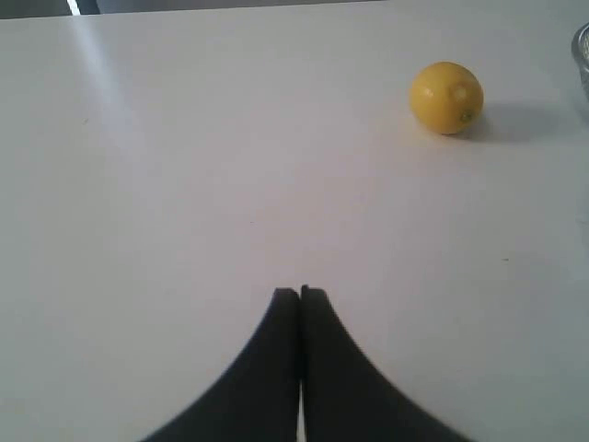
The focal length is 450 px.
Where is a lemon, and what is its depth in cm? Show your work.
Position in the image: (446, 92)
Edge pixels: (420, 71), (471, 123)
Size in the image = √((471 − 420)² + (123 − 71)²) = 73 px
True size ≈ 6.3 cm
Distance from the camera = focal length × true size ÷ size in the image = 450 × 6.3 ÷ 73 = 38.8 cm
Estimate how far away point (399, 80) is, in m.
0.49
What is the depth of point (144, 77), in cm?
54.0
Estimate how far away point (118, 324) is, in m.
0.28
